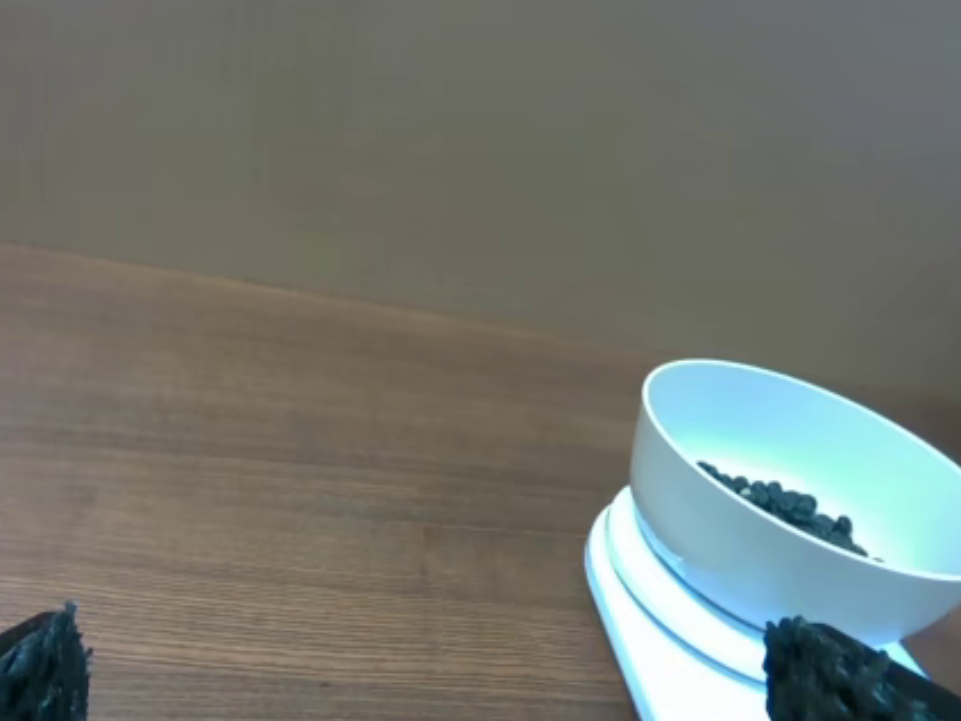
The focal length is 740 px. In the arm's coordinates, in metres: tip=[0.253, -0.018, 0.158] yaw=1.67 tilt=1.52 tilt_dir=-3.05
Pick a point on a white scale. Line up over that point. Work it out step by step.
White scale: at (681, 645)
Going straight down, the gripper lands: below the picture
Gap right in the picture ≈ 0.137 m
Gap up in the picture ≈ 0.159 m
Picture right, in the arm's axes = (cos(yaw), sin(yaw)) = (cos(1.67), sin(1.67)) = (-0.099, 0.995)
Picture up, in the arm's axes = (-sin(yaw), cos(yaw)) = (-0.995, -0.099)
Move = gap right * picture right + gap up * picture up = 0.137 * (-0.099, 0.995) + 0.159 * (-0.995, -0.099) = (-0.172, 0.121) m
Target = tip + move = (0.253, -0.018) + (-0.172, 0.121) = (0.081, 0.103) m
Distance to move = sqrt((-0.172)^2 + 0.121^2) = 0.210 m
Lined up before moving (within 0.02 m)? 0.210 >= 0.02, so no
